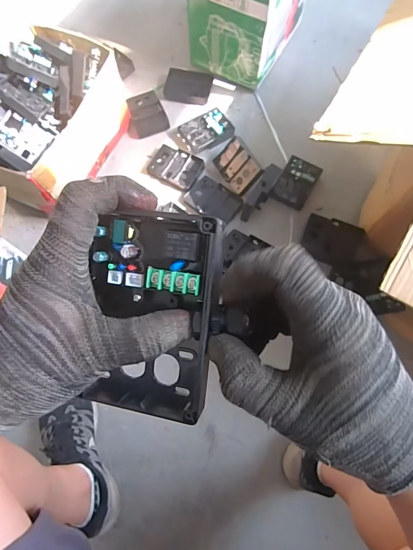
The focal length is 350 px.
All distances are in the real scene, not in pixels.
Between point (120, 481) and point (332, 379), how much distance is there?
660mm

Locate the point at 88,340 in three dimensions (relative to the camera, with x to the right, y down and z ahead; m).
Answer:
(-0.064, 0.036, 0.194)

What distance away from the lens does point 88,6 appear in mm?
1024

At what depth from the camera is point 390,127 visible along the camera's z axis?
57.9cm

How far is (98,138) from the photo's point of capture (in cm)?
79.7

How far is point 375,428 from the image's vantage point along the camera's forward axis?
173 millimetres

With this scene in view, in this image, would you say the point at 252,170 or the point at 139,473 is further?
the point at 252,170

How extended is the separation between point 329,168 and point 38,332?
3.101 ft

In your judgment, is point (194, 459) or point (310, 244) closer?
point (194, 459)

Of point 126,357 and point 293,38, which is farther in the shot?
point 293,38

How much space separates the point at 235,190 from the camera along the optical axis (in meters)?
0.84

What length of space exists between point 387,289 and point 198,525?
55.3 cm

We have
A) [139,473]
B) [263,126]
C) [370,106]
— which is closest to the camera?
[370,106]

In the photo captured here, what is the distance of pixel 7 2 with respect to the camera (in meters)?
1.10

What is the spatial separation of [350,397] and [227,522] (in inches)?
25.31

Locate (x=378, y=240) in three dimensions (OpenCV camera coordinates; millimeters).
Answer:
(364, -73, 747)

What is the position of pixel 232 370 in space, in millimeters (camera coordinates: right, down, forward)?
(14, 52, 191)

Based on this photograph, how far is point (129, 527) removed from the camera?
66.2 centimetres

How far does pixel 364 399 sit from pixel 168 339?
0.348 ft

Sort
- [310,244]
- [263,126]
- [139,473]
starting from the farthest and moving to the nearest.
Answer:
[263,126] → [310,244] → [139,473]

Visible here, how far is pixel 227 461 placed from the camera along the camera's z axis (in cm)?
69.8

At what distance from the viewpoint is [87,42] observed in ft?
2.55

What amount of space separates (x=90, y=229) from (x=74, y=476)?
52.7 cm
